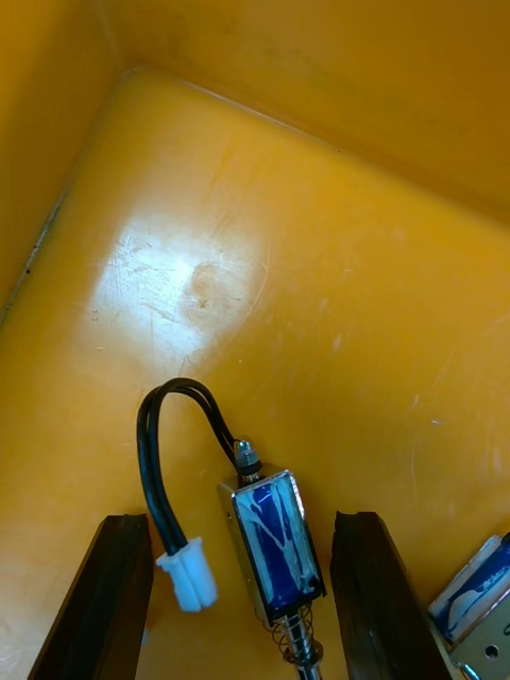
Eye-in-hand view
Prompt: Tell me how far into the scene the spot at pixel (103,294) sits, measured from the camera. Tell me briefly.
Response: Roughly 0.112 metres from the viewpoint.

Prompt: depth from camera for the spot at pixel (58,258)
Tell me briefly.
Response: Roughly 0.113 metres from the viewpoint.

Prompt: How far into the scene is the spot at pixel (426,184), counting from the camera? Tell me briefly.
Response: About 0.115 metres from the camera.

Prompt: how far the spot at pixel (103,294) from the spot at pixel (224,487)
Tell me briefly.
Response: 0.059 metres or so.

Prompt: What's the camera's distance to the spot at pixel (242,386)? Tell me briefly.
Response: 0.111 metres, roughly.

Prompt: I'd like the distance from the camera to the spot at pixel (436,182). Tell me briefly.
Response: Depth: 0.113 metres.

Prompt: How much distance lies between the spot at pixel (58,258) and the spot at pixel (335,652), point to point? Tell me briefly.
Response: Somewhere around 0.126 metres.

